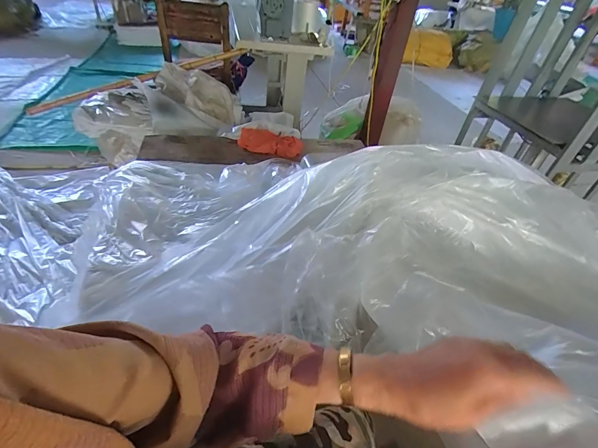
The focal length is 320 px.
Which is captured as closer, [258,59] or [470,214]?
[470,214]

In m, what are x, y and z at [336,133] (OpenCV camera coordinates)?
(0.254, -0.615, 2.190)

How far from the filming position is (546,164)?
1892mm

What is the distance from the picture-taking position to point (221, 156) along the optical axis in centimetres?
132.6

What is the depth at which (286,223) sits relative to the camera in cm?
59.9

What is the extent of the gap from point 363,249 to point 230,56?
1946 mm

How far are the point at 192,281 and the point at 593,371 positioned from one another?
0.53 meters

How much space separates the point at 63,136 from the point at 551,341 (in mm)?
2869

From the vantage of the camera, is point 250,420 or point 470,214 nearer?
point 250,420

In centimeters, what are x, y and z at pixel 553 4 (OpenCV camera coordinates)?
(139.4, -120.5, 177.3)

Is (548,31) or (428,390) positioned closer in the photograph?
(428,390)

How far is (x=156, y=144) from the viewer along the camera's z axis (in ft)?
4.43

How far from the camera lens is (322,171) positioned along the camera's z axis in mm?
580

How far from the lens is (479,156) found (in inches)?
24.35

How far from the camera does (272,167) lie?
1216 millimetres

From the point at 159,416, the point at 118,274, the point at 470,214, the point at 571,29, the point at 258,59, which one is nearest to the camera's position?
the point at 159,416

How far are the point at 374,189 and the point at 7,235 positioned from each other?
175.8cm

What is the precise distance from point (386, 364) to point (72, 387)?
24.9 cm

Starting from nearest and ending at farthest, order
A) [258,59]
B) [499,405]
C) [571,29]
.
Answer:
[499,405]
[571,29]
[258,59]

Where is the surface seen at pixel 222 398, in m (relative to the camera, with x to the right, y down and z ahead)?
(-0.075, 0.171, 0.316)

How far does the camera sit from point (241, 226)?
67.4cm

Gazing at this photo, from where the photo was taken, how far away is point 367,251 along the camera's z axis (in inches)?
19.62

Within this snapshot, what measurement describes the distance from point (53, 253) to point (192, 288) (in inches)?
47.85
